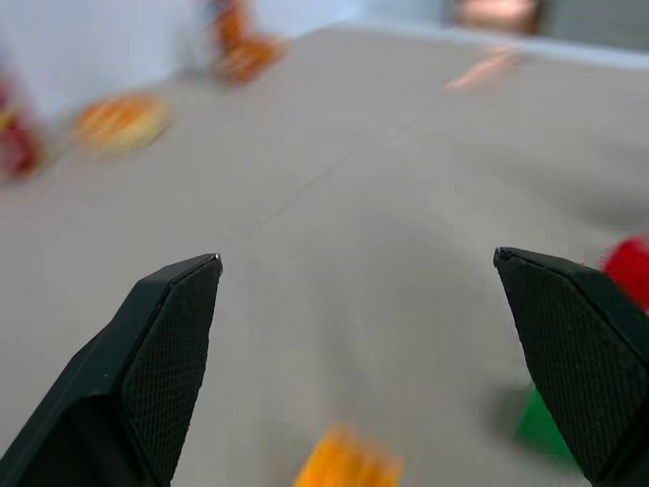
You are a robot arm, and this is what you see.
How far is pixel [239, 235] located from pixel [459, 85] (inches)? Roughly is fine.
approximately 16 in
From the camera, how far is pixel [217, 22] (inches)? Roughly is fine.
approximately 21 in
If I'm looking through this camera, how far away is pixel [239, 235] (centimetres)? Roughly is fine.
approximately 34 cm
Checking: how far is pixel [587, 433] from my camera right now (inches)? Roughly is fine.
approximately 3 in
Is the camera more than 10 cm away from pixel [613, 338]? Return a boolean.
false
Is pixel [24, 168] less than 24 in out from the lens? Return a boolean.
true
